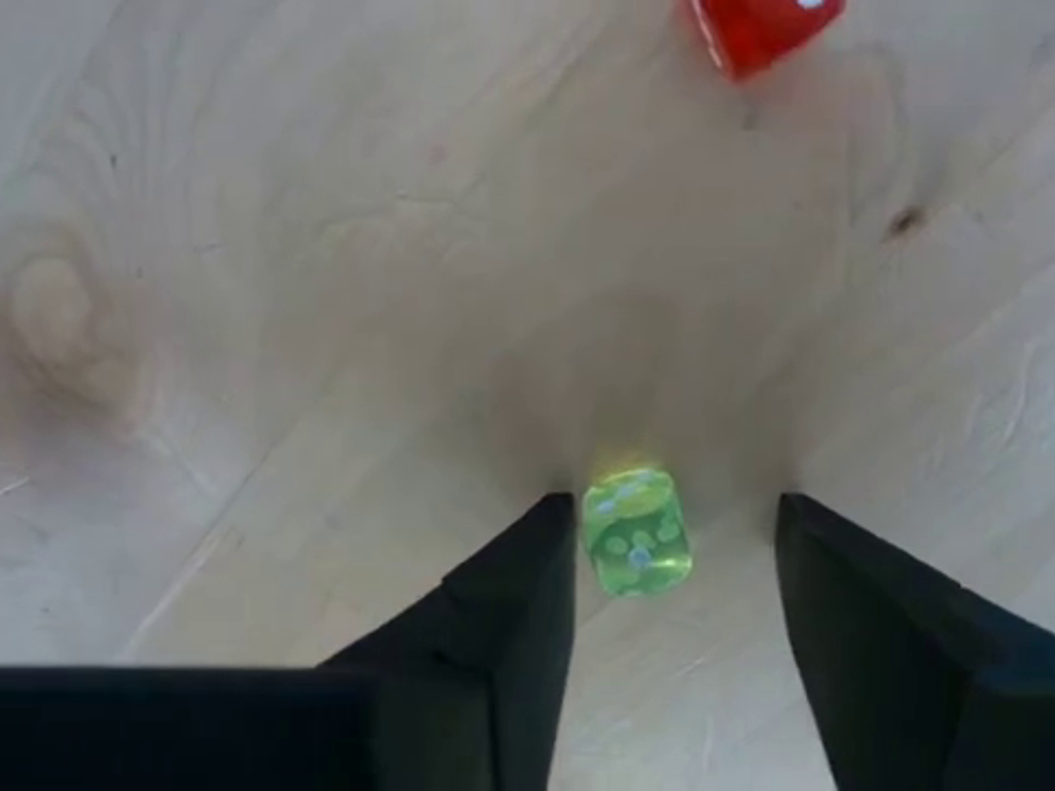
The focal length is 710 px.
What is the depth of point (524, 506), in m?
0.115
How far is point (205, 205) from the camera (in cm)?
9.9
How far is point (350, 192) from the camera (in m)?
0.099
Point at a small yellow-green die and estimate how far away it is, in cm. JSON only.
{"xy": [636, 535], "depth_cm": 10.2}
